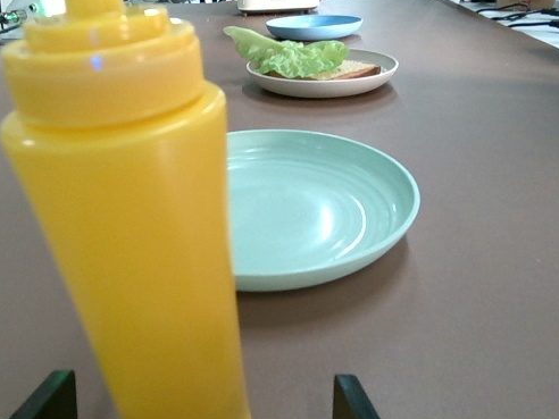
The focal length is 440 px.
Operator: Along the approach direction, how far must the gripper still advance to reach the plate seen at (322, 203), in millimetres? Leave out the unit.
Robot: 150
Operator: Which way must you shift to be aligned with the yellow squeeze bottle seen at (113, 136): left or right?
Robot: left
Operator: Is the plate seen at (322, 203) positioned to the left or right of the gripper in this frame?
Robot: right
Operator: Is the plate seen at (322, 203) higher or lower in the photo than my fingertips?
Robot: higher
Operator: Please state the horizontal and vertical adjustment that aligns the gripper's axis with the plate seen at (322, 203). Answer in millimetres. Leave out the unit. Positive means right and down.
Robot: 71, -56
